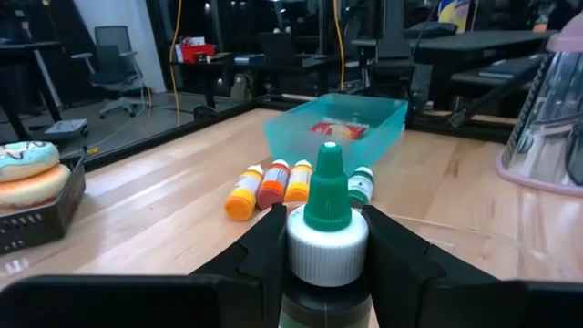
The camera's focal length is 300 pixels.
The depth of the spot at pixel 198,197 exceeds that of the white collar located at 326,260 by 34.6 centimeters.
In this image, the depth of the sauce bottle located at 326,239 is roughly 8.5 centimeters.
Between the spot at pixel 457,115 and the spot at pixel 231,67, the nearer to the camera turns out to be the spot at pixel 457,115.
